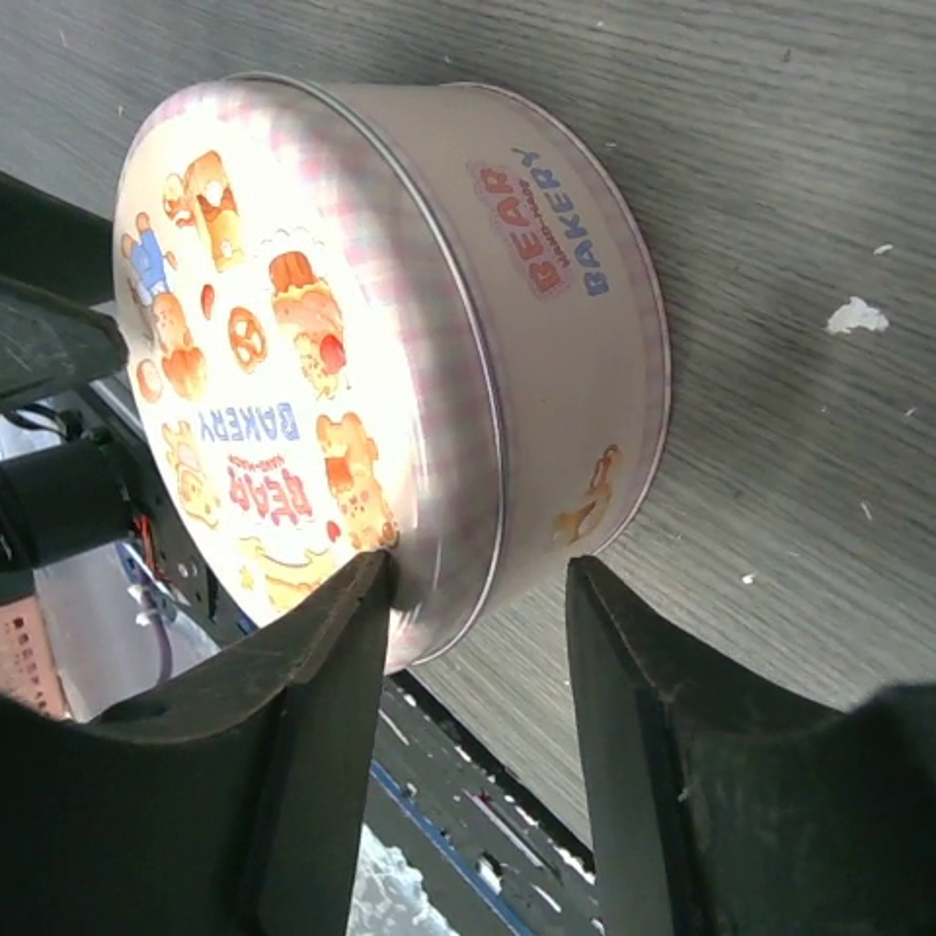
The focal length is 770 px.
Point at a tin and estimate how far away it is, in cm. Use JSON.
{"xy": [392, 322], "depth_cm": 12.7}
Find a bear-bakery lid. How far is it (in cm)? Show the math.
Position in the image: (311, 385)
Edge pixels: (220, 82), (396, 668)
Size in the image = √((396 - 220)² + (668 - 82)²) = 612 px
Real size ≈ 11.9 cm
Distance = focal length × real size / size in the image = 770 × 11.9 / 612 = 15.0 cm
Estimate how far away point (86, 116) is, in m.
0.35
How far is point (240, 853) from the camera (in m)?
0.06
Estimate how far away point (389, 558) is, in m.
0.14
